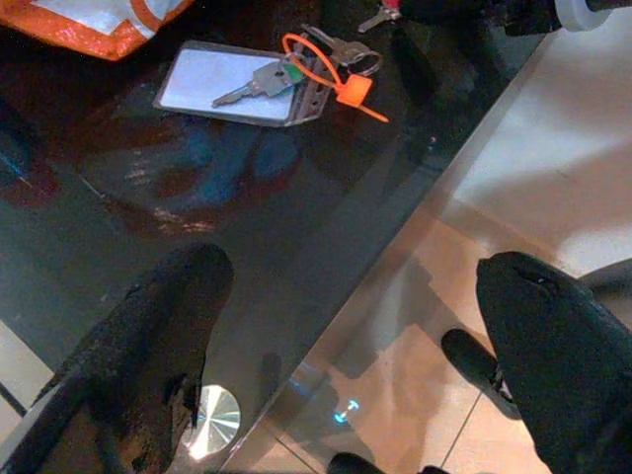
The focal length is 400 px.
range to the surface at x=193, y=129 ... 230 millimetres
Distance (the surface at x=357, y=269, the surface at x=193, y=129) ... 123 millimetres
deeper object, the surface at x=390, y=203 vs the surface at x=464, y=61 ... The surface at x=464, y=61
